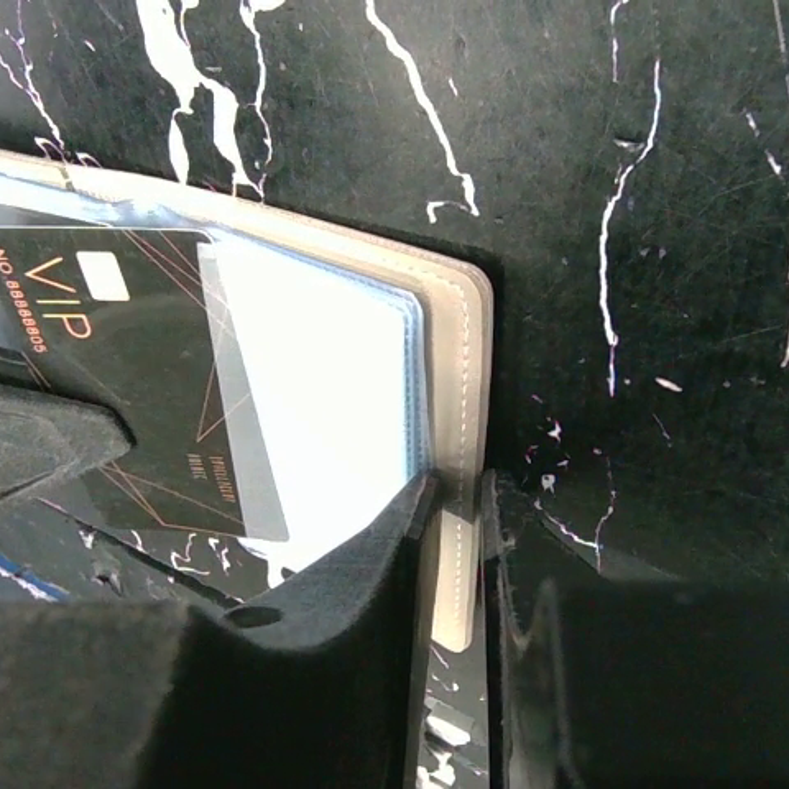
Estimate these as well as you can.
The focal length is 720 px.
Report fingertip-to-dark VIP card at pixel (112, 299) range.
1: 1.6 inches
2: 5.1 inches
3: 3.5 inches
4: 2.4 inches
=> 3
